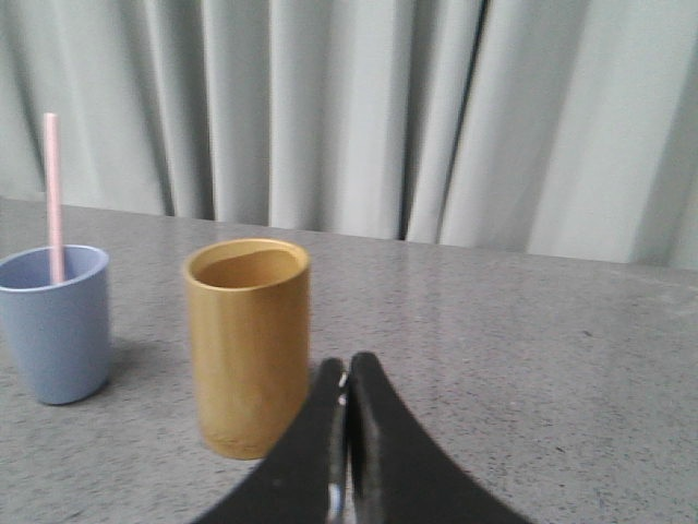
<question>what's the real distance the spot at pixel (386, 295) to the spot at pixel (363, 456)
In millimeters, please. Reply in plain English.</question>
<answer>Close to 501 millimeters.</answer>
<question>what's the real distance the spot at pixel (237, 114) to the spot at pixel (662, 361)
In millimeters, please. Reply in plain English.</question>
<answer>Close to 580 millimeters.</answer>
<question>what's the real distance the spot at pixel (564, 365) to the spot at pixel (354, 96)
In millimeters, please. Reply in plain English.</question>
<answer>Close to 403 millimeters.</answer>
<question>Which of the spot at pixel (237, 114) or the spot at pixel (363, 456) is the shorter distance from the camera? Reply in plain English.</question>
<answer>The spot at pixel (363, 456) is nearer the lens.</answer>
